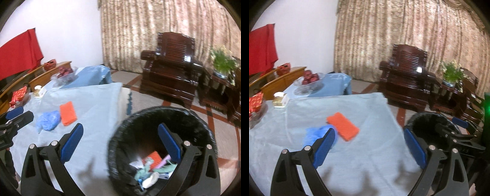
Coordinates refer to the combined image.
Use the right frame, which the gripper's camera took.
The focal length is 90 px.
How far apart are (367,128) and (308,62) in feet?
6.37

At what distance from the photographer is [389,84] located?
1.29 meters

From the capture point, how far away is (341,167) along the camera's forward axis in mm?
206

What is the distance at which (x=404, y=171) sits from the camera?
0.20 meters

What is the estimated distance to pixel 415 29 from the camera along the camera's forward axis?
4.127 feet

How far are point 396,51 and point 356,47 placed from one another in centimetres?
98.6

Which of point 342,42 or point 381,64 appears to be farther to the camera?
point 342,42

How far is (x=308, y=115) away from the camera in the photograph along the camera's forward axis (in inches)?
14.56

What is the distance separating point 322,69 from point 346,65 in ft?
2.06

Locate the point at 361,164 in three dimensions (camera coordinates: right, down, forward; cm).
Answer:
(-2.3, 17.6, 22.2)

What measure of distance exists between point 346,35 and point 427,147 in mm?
2528

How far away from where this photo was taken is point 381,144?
11.19 inches

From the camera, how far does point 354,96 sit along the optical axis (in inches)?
19.68

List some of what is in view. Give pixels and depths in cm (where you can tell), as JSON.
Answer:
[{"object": "red packet", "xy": [256, 101]}, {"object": "light-blue tablecloth", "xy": [354, 158], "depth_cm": 23.6}, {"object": "potted plant", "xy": [451, 75]}, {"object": "small white container", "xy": [280, 98]}]

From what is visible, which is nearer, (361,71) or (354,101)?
(354,101)

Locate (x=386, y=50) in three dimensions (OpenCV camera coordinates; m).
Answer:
(0.373, -1.113, 1.748)

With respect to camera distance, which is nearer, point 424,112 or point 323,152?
point 323,152

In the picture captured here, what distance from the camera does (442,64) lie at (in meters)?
1.05
